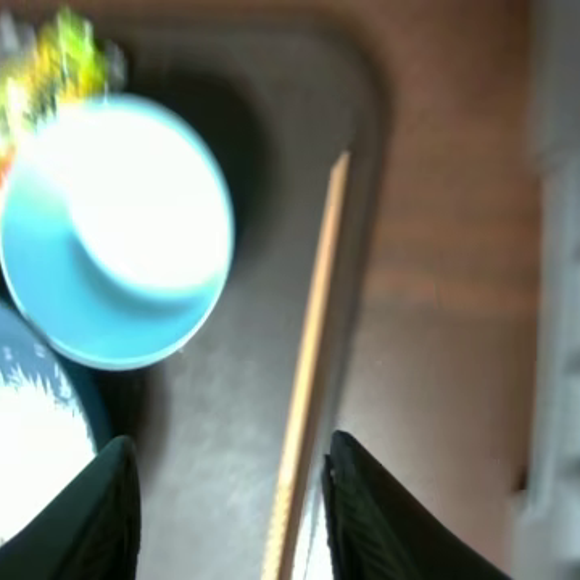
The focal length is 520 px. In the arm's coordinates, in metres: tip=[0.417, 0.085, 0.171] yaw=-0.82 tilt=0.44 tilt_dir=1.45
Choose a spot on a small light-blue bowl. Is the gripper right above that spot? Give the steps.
Small light-blue bowl: at (118, 327)
Going straight down, the gripper lands at: (326, 325)
Error right in the image: about -0.107 m
Error up in the image: about -0.004 m
Image right, in the arm's axes = (cos(yaw), sin(yaw)) = (cos(-0.82), sin(-0.82)) = (0.682, -0.731)
Image up, in the arm's axes = (-sin(yaw), cos(yaw)) = (0.731, 0.682)
Move = error right * image right + error up * image up = -0.107 * (0.682, -0.731) + (-0.004) * (0.731, 0.682) = (-0.076, 0.075) m
Target = tip + move = (0.417, 0.085) + (-0.076, 0.075) = (0.341, 0.160) m
Length of the move = sqrt((-0.076)^2 + 0.075^2) = 0.107 m
Lined up (within 0.02 m)? 0.107 >= 0.02, so no
